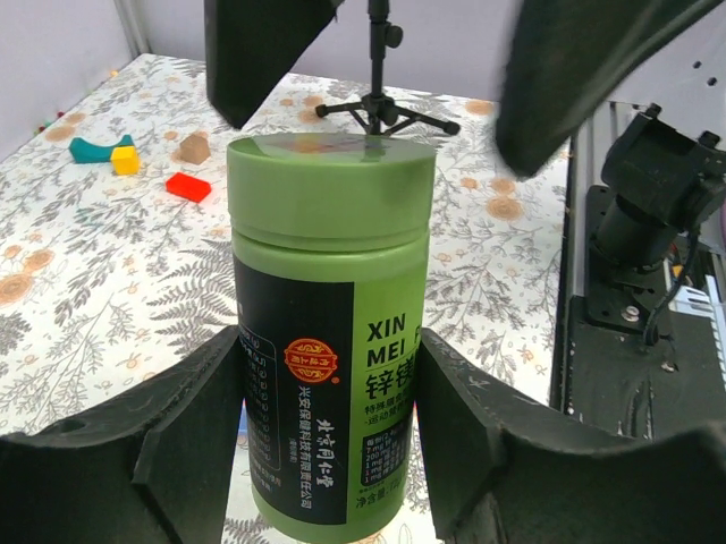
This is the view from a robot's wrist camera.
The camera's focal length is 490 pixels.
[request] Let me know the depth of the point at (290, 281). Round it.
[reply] Somewhere near 10 centimeters.
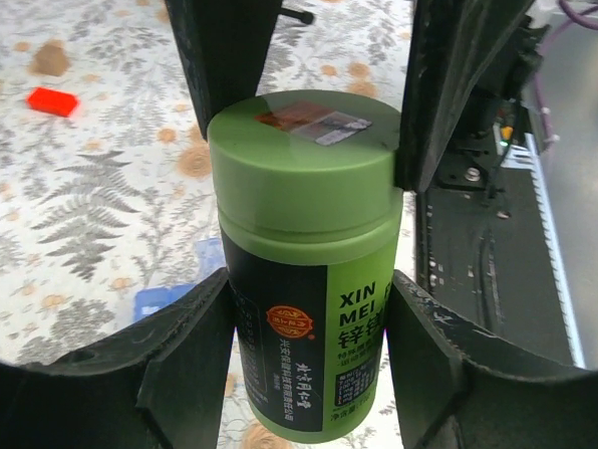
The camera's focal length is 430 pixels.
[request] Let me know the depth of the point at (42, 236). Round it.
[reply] Somewhere near 43 centimeters.
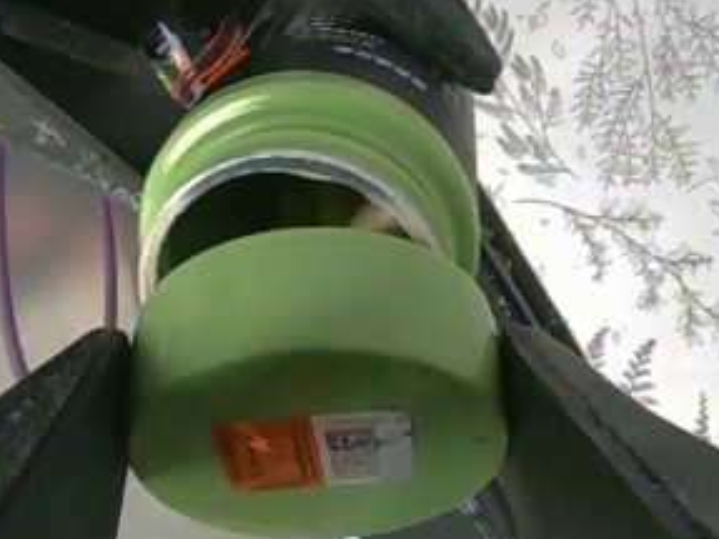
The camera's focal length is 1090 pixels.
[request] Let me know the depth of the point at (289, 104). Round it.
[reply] Somewhere near 15 centimeters.
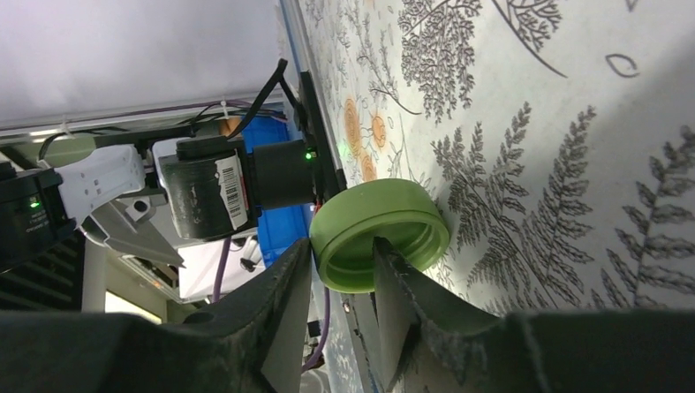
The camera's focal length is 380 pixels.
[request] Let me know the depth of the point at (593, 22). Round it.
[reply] Somewhere near 7 centimeters.
